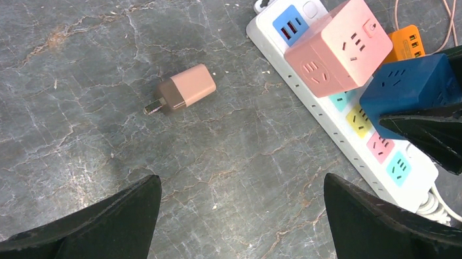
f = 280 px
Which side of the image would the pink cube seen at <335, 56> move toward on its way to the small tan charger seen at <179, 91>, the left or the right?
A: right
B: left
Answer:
B
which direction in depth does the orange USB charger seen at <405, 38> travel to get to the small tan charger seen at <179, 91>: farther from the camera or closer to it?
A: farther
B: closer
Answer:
B
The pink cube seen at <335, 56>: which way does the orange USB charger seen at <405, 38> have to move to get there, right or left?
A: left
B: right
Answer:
A
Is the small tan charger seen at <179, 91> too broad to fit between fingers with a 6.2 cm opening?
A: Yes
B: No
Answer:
B
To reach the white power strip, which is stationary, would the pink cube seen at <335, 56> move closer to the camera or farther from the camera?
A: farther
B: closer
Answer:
A
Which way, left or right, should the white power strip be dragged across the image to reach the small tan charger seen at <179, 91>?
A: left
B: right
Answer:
A
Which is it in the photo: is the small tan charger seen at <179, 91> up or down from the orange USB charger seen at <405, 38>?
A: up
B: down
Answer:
B
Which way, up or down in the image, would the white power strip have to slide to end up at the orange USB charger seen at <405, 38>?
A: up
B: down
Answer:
A
